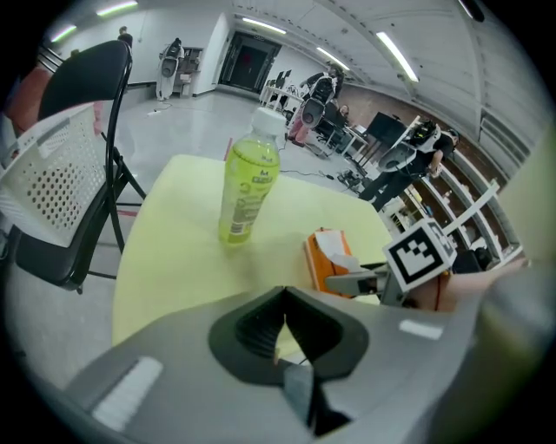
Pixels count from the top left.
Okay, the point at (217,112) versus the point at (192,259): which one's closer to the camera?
Of the point at (217,112) and the point at (192,259), the one in front from the camera's view is the point at (192,259).

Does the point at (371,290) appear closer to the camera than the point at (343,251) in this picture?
yes

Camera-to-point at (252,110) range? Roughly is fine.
The camera sees the point at (252,110) at a depth of 266 centimeters.

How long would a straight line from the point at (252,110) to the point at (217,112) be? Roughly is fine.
Taking depth into account, the point at (252,110) and the point at (217,112) are 121 centimeters apart.

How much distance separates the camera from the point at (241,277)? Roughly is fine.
In this image, the depth of the point at (241,277) is roughly 22 centimeters.

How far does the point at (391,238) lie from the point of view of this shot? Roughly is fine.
The range from the camera to the point at (391,238) is 58 centimeters.

